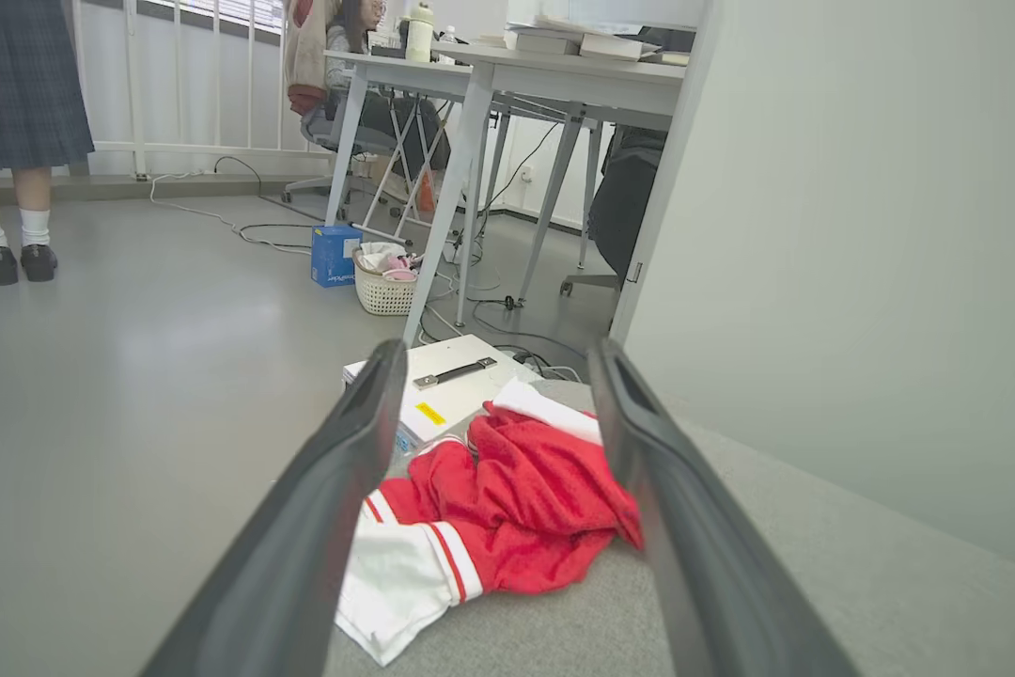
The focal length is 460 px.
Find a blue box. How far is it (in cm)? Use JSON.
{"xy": [334, 238], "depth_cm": 154.9}
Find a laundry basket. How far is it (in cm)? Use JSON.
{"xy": [384, 294], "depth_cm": 141.5}
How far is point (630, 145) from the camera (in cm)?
151.6
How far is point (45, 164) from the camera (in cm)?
115.4
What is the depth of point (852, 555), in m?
0.334
